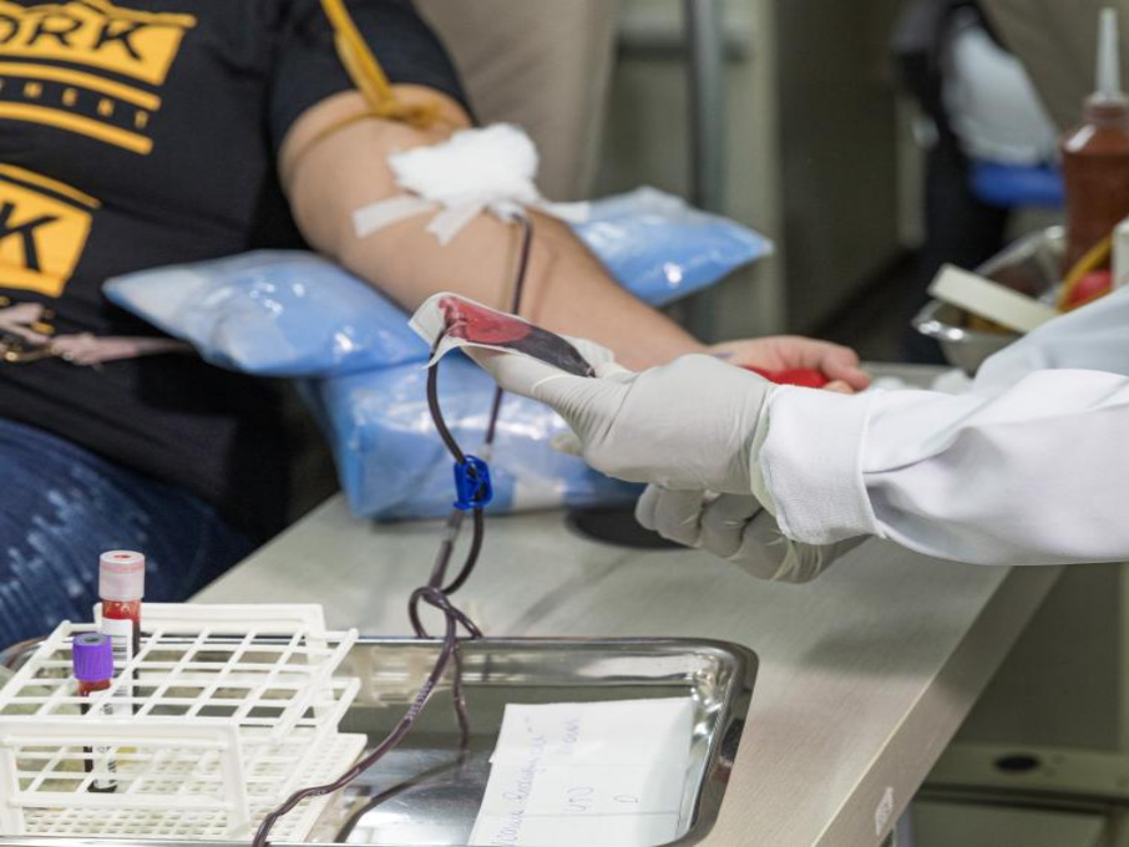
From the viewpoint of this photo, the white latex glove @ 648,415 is 1.61 m away.
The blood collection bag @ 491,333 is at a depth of 1.63 m.
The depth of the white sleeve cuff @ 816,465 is 1.56 m.
